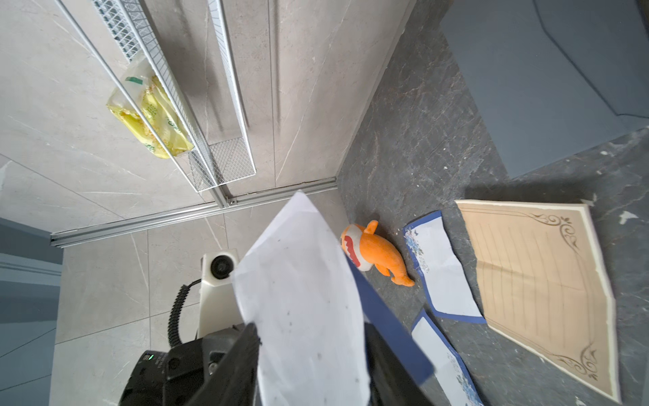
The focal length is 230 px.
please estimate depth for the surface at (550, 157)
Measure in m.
about 0.23 m
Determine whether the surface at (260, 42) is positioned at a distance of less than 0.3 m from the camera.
no
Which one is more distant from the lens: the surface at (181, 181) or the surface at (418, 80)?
the surface at (181, 181)
